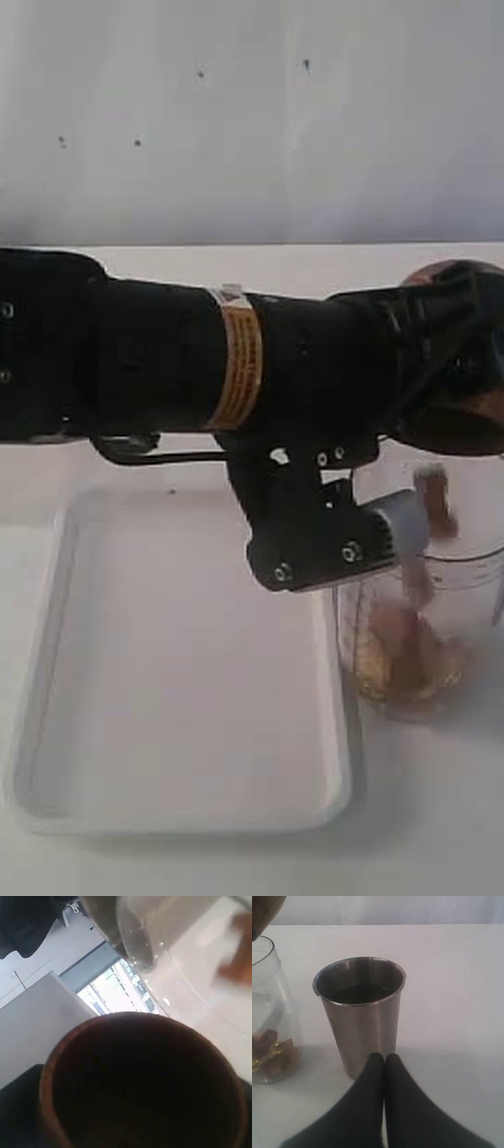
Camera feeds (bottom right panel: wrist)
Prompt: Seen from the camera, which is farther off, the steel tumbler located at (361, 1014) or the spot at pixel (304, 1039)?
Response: The spot at pixel (304, 1039)

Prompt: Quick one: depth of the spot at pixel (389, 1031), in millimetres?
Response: 258 millimetres

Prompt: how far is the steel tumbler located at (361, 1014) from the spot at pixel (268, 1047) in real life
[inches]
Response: 4.7 inches

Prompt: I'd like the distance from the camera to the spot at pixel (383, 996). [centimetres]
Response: 28.6 centimetres

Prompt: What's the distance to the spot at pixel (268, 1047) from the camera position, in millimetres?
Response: 275 millimetres

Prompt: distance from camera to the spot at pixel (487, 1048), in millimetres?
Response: 336 millimetres

